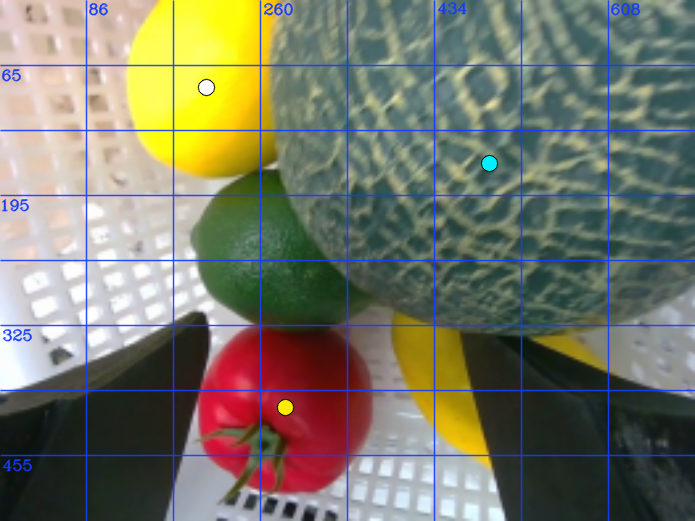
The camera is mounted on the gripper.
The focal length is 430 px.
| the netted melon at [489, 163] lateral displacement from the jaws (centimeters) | right by 2.5 |
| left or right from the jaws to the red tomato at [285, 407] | left |
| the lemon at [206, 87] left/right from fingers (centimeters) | left by 3.7 |
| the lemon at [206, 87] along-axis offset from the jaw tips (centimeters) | 4.3 |
